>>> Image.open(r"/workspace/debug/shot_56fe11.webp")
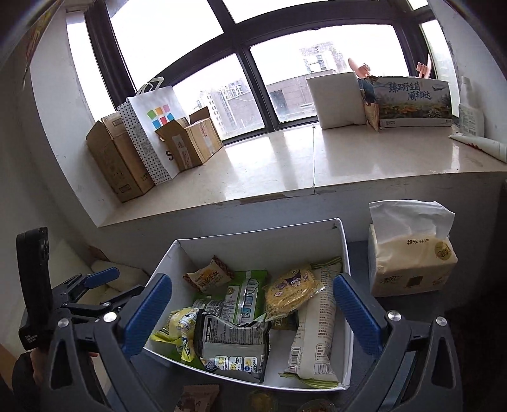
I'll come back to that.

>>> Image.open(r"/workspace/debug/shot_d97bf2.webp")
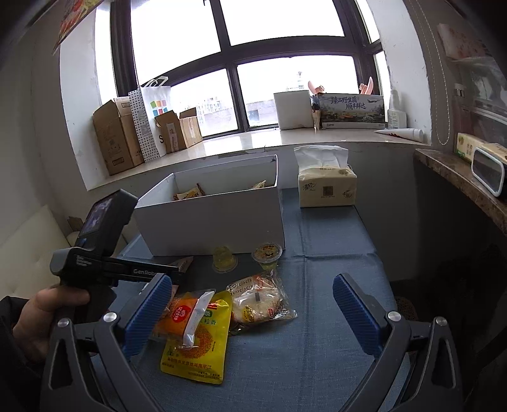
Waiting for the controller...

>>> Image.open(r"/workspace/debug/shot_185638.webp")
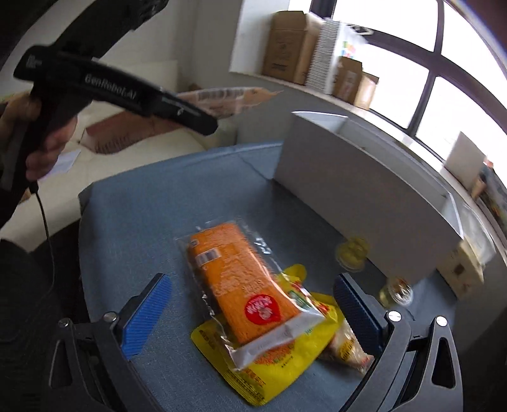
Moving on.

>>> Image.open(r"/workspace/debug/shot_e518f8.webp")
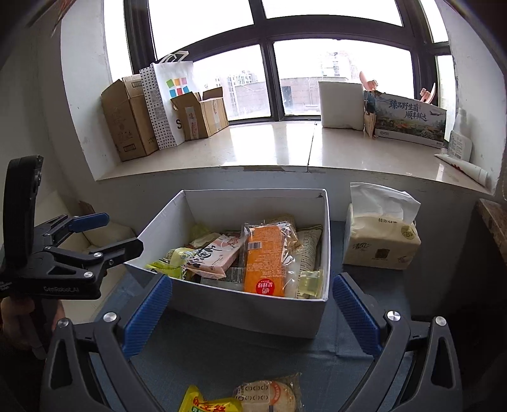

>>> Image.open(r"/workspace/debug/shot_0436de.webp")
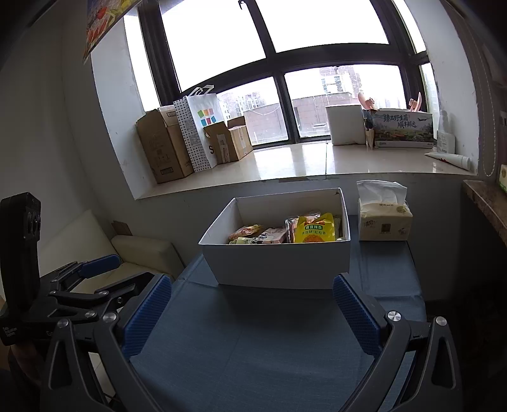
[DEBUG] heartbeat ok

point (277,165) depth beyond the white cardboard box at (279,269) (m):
0.333
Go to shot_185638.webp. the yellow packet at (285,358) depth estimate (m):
0.128
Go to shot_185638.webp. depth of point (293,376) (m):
0.115
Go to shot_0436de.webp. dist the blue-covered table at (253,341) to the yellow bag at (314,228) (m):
0.244
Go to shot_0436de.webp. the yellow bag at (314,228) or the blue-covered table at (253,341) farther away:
yellow bag
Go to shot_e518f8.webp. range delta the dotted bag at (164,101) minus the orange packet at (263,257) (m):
0.359
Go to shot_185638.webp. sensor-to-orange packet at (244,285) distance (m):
0.152
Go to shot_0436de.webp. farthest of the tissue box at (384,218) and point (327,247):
tissue box at (384,218)
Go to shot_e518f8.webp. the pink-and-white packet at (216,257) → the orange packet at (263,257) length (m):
0.070
